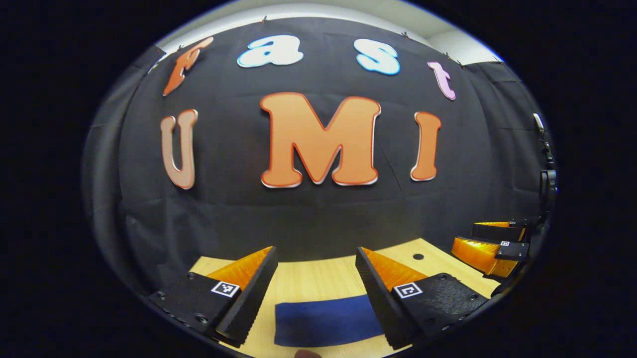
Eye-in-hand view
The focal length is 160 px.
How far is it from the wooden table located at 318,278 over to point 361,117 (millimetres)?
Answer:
approx. 694 millimetres
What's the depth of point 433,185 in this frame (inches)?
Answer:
approx. 23 inches
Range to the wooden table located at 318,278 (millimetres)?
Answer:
approx. 540 millimetres
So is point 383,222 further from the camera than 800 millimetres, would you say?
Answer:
no
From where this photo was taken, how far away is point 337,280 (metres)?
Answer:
approx. 0.52 metres
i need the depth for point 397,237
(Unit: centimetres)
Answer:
approx. 64 centimetres
